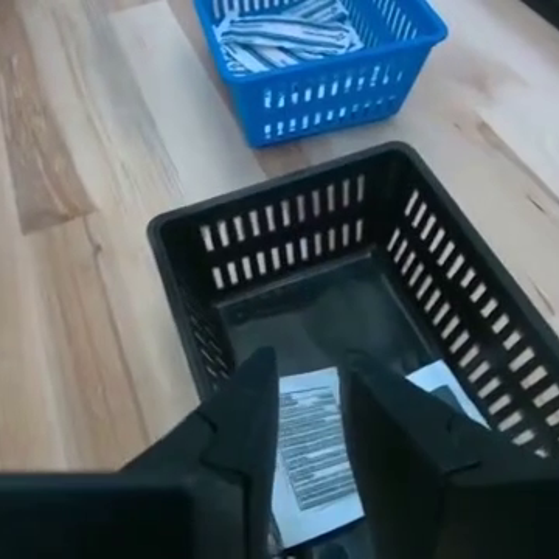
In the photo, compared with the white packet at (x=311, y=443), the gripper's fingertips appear higher.
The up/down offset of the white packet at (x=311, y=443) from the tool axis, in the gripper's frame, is 3 in down.
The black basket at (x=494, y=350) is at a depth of 7 in.
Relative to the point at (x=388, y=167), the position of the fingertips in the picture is lower.
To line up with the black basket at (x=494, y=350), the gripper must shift right.
